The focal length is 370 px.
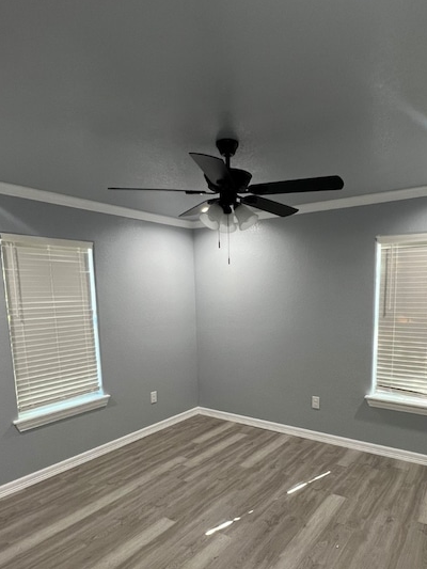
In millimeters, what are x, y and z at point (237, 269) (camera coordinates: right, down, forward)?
(297, -133, 4317)

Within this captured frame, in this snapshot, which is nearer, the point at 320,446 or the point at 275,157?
the point at 275,157

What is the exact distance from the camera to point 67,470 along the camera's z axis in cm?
327

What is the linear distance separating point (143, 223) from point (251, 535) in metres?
3.20

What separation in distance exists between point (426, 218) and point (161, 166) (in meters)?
2.21

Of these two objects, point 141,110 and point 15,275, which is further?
point 15,275

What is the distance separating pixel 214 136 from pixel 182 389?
10.2 feet

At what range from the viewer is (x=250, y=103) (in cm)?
190

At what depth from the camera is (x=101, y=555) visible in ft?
6.87

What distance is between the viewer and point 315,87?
1743 millimetres

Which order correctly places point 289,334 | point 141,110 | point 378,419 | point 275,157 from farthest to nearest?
point 289,334, point 378,419, point 275,157, point 141,110

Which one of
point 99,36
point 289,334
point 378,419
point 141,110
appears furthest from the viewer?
point 289,334

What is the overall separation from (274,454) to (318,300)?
1.60m

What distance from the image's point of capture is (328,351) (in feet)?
11.8

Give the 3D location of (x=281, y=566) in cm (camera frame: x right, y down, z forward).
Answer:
(39, 165, 187)

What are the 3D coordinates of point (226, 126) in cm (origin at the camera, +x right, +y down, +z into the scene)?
(9, -81, 214)

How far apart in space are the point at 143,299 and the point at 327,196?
2168 mm

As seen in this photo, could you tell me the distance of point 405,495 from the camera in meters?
2.47

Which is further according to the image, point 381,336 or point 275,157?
point 381,336

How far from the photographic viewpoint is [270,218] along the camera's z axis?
404 centimetres

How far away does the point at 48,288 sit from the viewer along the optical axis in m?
3.45

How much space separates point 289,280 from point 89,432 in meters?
2.53

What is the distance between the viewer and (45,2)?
1.35 m
